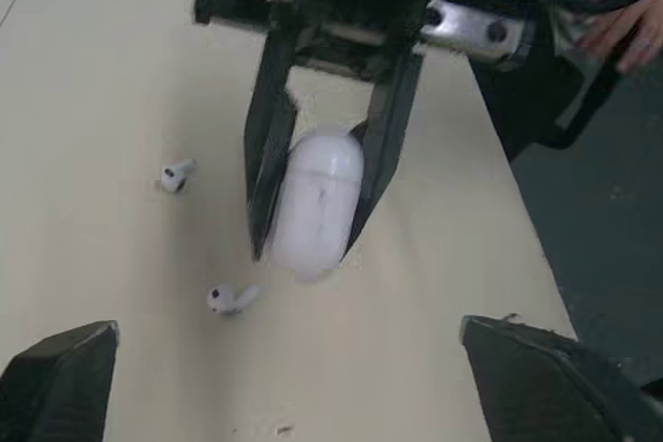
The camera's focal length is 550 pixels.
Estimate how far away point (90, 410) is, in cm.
8.0
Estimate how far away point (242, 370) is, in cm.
24.5
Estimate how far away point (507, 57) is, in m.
0.162
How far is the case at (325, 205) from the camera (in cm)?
15.2
